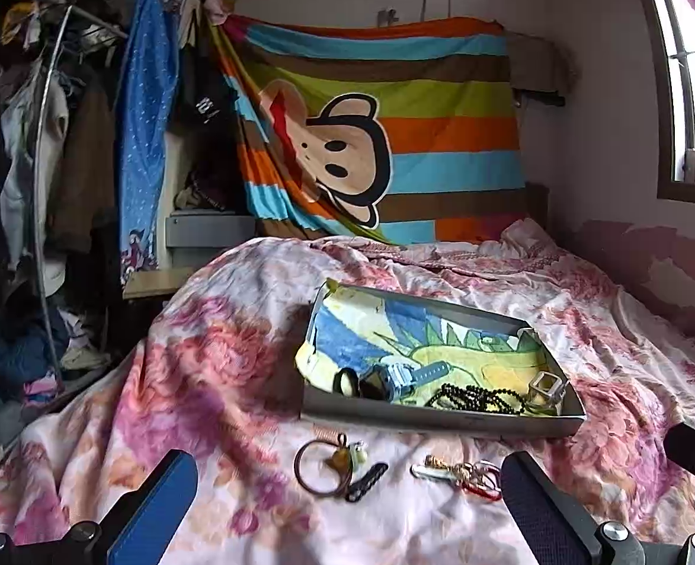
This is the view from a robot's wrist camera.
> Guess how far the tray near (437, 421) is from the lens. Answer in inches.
The tray near (437, 421) sits about 13.7 in away.
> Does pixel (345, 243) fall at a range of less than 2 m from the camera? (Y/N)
Y
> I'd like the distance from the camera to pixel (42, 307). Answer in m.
About 0.707 m from the camera.
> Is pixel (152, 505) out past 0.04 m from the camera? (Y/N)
Y
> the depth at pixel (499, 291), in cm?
I'd say 104.8 cm.
